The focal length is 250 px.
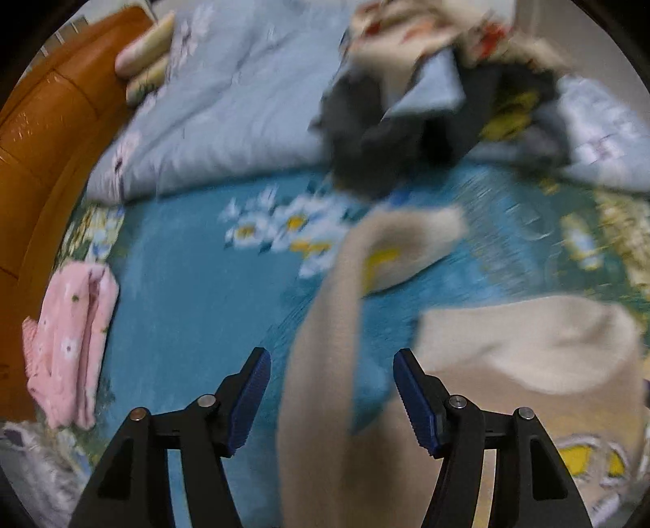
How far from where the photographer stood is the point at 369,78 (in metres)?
0.20

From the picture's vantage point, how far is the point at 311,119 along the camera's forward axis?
0.26 m

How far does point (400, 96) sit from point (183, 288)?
0.31m

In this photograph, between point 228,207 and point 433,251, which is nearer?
point 433,251

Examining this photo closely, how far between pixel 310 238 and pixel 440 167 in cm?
18.6

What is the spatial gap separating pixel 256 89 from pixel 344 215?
0.31m

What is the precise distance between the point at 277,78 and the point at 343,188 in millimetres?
300

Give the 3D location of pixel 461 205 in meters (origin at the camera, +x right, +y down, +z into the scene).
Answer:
(0.149, -0.090, 0.243)

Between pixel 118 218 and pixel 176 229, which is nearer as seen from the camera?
pixel 176 229

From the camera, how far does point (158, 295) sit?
27.0 centimetres

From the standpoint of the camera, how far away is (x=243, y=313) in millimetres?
243

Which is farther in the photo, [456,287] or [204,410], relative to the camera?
[456,287]

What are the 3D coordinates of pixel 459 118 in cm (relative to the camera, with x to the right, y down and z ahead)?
(12.3, -15.7, 17.2)

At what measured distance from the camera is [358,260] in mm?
134

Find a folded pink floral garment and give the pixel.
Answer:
(68,345)

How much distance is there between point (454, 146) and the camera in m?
0.19

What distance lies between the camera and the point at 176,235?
0.30 metres

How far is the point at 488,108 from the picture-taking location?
6.69 inches
